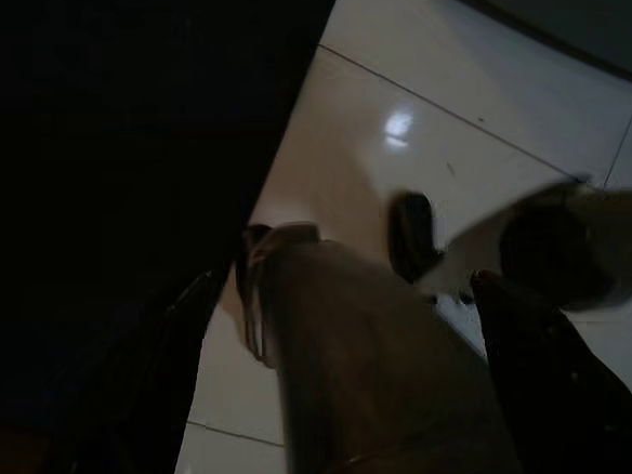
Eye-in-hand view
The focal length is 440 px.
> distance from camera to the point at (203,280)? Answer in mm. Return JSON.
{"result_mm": 105}
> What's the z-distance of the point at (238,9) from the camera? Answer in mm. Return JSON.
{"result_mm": 577}
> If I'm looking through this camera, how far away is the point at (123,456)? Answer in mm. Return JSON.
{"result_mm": 65}
